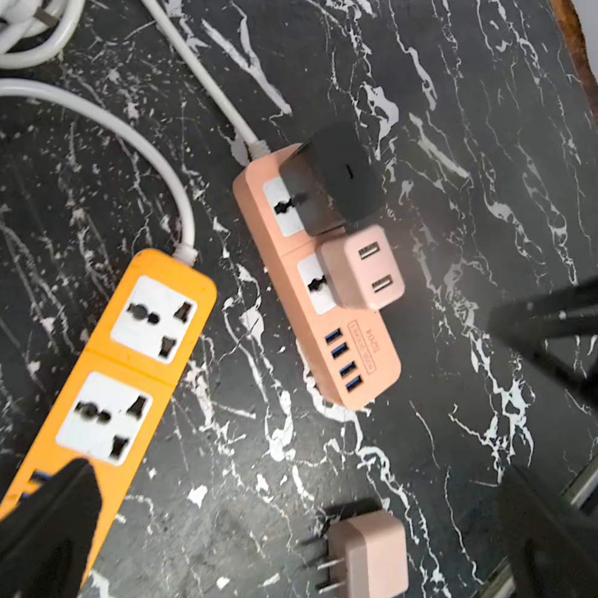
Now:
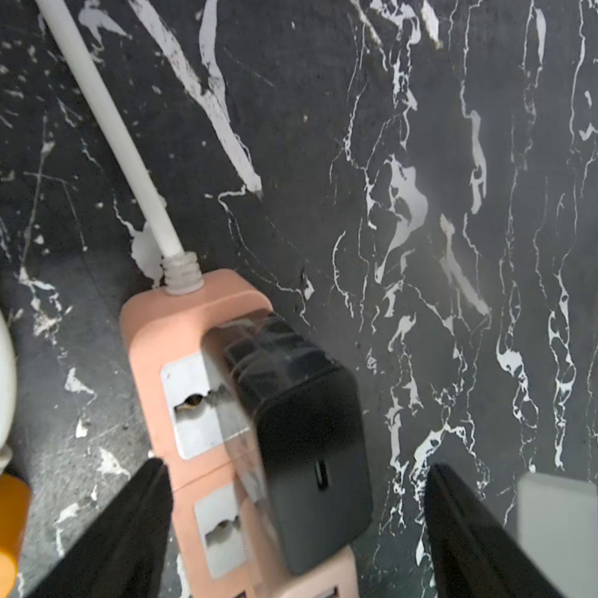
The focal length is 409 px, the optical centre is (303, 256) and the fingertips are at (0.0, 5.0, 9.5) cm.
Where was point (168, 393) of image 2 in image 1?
[268, 198]
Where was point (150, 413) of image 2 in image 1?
[262, 209]
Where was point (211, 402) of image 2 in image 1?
[292, 204]
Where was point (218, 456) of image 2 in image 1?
[304, 236]
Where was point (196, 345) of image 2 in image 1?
[277, 172]
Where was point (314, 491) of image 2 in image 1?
[347, 179]
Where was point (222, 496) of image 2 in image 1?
[311, 262]
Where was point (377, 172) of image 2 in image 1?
[357, 93]
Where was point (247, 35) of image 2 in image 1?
[264, 34]
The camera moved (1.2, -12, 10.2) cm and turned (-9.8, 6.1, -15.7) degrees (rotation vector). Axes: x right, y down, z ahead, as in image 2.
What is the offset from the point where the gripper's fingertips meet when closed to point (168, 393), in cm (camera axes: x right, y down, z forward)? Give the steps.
Match in image 1: (268, 198)
Lens distortion: small
With the camera's turn undone = (268, 198) rotated by (9.8, -6.1, 15.7) degrees = (250, 110)
Shift in y = 110 - 393 = -283 px
Pixels from centre = 110 - 256 = -146 px
Depth = (focal length × move down - pixels from centre × move ahead) / shift = (409 × (-12) - (-146) × 10.2) / (-283) = (-4908 - (-1489.2)) / (-283) = -3418.8 / (-283) = 12.1 cm
Right of the camera ≈ -4.0 cm
Down from the camera ≈ 3.8 cm
Offset = (right, down, depth) - fingertips = (-4.0, 3.8, 12.1) - (0.0, 5.0, 9.5) = (-4.0, -1.2, 2.6) cm
If I closed now, would that point be between the fingertips? no
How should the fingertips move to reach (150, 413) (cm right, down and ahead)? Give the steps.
Match in image 1: (262, 209)
Lens distortion: small
With the camera's turn undone = (262, 209) rotated by (9.8, -6.1, 15.7) degrees = (240, 119)
Shift in y = 119 - 413 = -294 px
Pixels from centre = 119 - 256 = -137 px
Depth = (focal length × move down - pixels from centre × move ahead) / shift = (409 × (-12) - (-137) × 10.2) / (-294) = (-4908 - (-1397.4)) / (-294) = -3510.6 / (-294) = 11.9 cm
Right of the camera ≈ -4.4 cm
Down from the camera ≈ 4.3 cm
Offset = (right, down, depth) - fingertips = (-4.4, 4.3, 11.9) - (0.0, 5.0, 9.5) = (-4.4, -0.7, 2.4) cm
If I closed now, would that point be between the fingertips? no
